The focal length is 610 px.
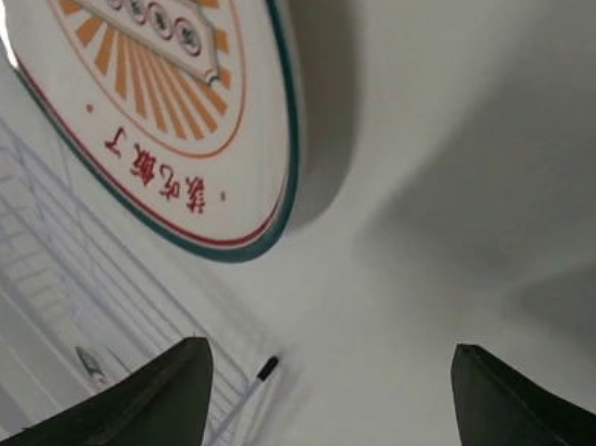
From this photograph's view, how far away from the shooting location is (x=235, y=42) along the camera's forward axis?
0.19m

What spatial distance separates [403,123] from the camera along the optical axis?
0.16 meters

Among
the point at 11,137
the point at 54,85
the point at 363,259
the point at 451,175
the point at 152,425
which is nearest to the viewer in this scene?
the point at 152,425

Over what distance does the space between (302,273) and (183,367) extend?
0.12 meters

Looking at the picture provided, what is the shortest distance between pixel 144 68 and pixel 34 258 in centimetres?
53.2

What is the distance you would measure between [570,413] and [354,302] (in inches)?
5.28

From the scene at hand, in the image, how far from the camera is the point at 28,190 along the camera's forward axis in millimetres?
519

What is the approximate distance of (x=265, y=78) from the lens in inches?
6.91

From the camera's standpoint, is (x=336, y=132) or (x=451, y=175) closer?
(x=451, y=175)

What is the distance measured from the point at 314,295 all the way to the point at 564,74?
0.482 ft

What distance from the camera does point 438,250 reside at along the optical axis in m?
0.17

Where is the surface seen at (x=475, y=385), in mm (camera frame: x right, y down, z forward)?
(37, 34, 120)

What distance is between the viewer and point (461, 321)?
18.2cm

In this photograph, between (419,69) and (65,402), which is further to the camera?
(65,402)

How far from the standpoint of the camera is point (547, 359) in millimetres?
161

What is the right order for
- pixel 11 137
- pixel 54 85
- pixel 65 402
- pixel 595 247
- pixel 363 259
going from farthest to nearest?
pixel 65 402 > pixel 11 137 > pixel 54 85 > pixel 363 259 > pixel 595 247

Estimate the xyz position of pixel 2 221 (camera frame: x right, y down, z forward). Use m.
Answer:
(-0.339, -0.001, 0.715)

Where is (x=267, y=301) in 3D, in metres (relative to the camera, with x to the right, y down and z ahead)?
(-0.014, 0.037, 0.282)

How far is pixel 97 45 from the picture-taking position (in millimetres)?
257

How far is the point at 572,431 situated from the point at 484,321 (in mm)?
91

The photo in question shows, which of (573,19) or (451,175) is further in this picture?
(451,175)

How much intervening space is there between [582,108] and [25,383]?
1.10 meters

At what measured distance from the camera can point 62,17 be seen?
0.877 feet
